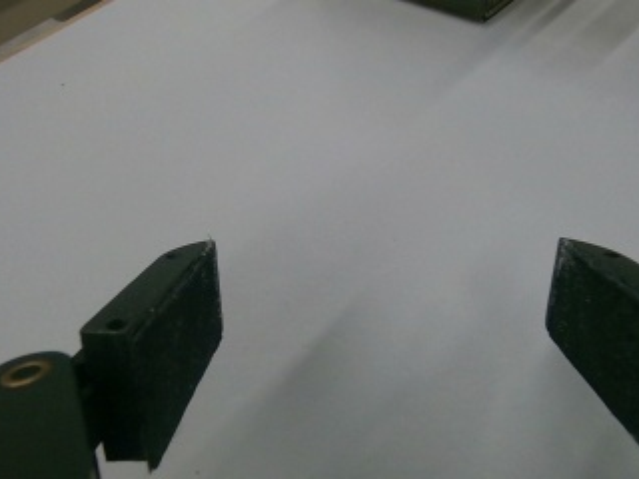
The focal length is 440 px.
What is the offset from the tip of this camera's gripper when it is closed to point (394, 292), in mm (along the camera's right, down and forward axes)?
(9, 9, 24)

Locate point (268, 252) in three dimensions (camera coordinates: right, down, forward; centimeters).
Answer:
(-1.8, 0.5, 15.8)

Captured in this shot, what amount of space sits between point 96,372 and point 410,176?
0.413 ft

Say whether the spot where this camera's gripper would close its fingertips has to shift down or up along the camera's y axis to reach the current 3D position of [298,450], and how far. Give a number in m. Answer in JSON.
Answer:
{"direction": "down", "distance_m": 0.049}

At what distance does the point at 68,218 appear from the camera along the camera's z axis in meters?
0.20

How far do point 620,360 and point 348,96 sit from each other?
15.8cm

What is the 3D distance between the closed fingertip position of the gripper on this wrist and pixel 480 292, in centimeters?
3.9

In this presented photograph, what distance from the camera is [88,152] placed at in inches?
8.73

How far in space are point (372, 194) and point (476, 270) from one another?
4.8 cm

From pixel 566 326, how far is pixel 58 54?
0.34 m

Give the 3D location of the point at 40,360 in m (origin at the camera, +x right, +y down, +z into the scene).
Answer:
(-0.042, 0.018, 0.067)

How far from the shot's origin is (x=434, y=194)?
15.5 cm

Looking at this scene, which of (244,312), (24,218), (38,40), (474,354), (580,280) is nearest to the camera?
(580,280)

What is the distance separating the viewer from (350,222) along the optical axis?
0.16m

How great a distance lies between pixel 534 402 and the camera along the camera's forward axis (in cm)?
10.9

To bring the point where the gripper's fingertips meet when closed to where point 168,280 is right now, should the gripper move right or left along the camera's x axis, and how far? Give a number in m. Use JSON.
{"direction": "left", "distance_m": 0.042}

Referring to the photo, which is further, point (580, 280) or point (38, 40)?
point (38, 40)

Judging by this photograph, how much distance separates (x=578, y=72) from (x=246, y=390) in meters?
0.18

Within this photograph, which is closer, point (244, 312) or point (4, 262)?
point (244, 312)

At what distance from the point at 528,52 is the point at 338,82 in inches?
3.39

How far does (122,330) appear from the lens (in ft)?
0.21

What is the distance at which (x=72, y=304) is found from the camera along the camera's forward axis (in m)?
0.17

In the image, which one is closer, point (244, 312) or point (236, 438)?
point (236, 438)

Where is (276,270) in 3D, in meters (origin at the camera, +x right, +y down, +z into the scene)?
(-0.015, 0.011, 0.153)

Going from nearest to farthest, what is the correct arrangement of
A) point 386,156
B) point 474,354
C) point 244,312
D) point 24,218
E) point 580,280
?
point 580,280 < point 474,354 < point 244,312 < point 386,156 < point 24,218

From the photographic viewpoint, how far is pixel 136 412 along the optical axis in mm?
68

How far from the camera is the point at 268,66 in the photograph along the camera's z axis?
229mm
